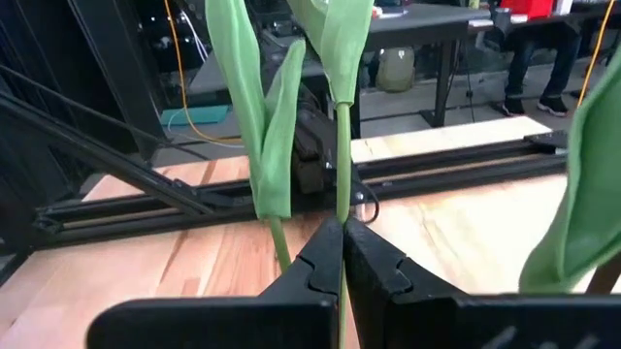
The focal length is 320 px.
What's the camera's distance to the spot at column 542, row 37?
A. 3.8 m B. 6.4 m C. 10.7 m D. 2.3 m
-> D
Figure out whether the spot at column 384, row 251 or the spot at column 423, row 226 is nearer the camera.
A. the spot at column 384, row 251 B. the spot at column 423, row 226
-> A
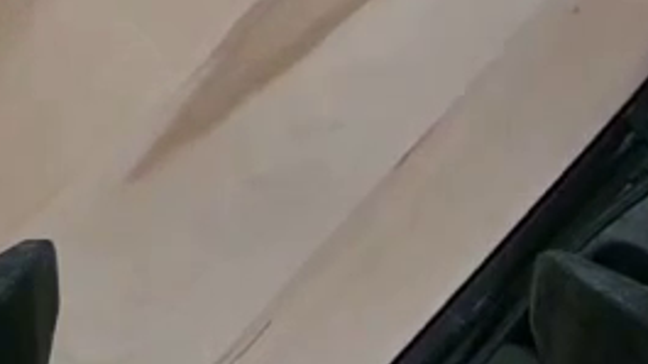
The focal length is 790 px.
What's the camera's distance to the spot at column 257, row 203 (metres)?
-> 0.3 m
